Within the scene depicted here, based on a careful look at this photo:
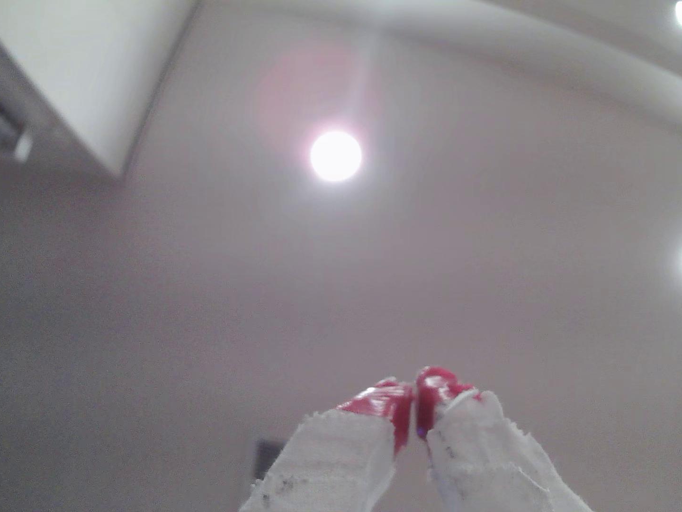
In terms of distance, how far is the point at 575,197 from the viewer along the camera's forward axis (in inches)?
38.03

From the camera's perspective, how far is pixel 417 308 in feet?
2.999

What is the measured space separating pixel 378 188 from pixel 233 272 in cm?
27.0

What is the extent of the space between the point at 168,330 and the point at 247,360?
0.138 m

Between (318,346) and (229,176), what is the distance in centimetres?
31.5

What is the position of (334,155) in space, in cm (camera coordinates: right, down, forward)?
(-1.2, -16.6, 96.1)

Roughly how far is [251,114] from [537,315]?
58.9 cm

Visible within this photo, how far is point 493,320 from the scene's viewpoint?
0.915m

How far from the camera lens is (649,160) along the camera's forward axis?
989mm

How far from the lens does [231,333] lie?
35.27 inches

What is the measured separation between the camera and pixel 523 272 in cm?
93.4

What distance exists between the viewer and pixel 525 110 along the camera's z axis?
0.993 meters

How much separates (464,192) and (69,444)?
80.4 cm

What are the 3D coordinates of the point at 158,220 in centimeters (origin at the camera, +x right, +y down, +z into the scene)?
(-30.3, -6.0, 93.0)

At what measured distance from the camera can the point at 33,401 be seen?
859 mm

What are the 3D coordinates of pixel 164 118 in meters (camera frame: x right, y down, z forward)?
(-0.314, -0.244, 0.965)

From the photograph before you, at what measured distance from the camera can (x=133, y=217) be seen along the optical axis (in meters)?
0.929

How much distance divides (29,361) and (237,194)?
1.581 ft
